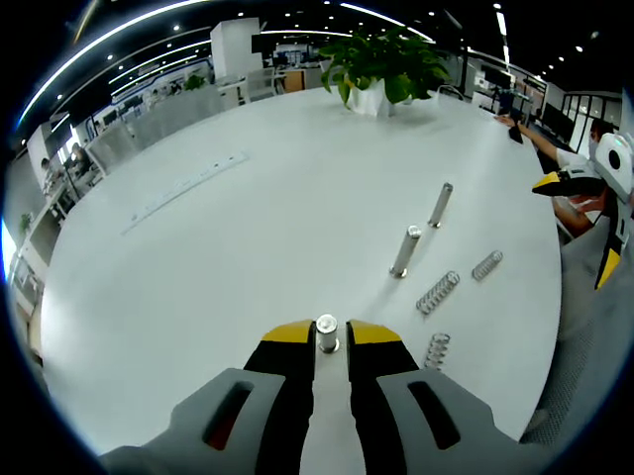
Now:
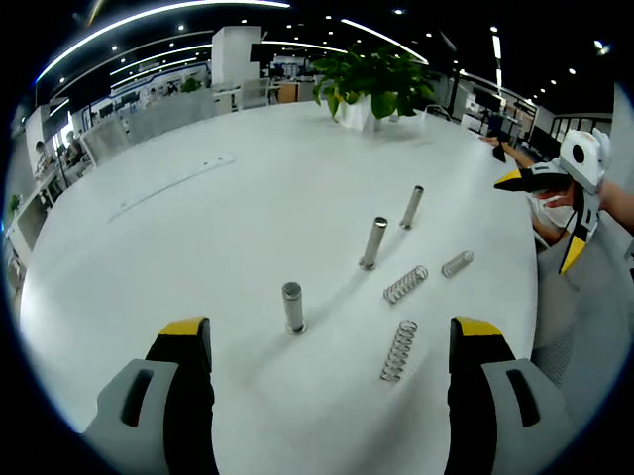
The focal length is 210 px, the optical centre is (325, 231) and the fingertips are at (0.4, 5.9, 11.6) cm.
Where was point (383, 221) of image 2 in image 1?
[416, 230]
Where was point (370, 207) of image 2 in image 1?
[395, 205]
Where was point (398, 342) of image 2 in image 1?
[431, 356]
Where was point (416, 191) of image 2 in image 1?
[445, 189]
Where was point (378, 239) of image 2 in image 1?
[411, 249]
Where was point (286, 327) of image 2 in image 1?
[319, 347]
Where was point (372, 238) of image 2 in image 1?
[404, 248]
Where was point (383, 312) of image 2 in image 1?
[417, 324]
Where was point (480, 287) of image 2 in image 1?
[510, 289]
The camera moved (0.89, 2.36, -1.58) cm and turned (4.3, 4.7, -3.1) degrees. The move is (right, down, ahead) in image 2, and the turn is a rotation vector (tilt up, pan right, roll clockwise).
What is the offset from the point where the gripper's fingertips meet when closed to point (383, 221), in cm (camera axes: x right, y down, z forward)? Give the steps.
In image 1: (416, 230)
Lens distortion: small
Without the rotation = (416, 230) rotated by (-4.3, -4.7, 3.1) degrees = (396, 250)
Parallax in y = 250 - 221 = 29 px
Pixels from centre = 250 - 231 = 19 px
Depth = (focal length * move down - pixels from centre * move ahead) / parallax = (210 * 2.36 - 19 * (-1.58)) / 29 = (495.6 - (-30.02)) / 29 = 525.62 / 29 = 18.1 cm
Right of the camera ~ 5.2 cm
Down from the camera ~ -0.9 cm
Offset = (right, down, depth) - fingertips = (5.2, -0.9, 18.1) - (0.4, 5.9, 11.6) = (4.8, -6.8, 6.5) cm
Between the fingers? no
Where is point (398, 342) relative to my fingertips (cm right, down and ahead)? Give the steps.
In image 1: (431, 356)
Lens distortion: too large to triangulate
Depth by eye ~ 14.9 cm
Right of the camera ~ 6.1 cm
Down from the camera ~ 9.3 cm
Offset = (right, down, depth) - fingertips = (6.1, 9.3, 14.9) - (0.4, 5.9, 11.6) = (5.7, 3.4, 3.3) cm
Between the fingers? no
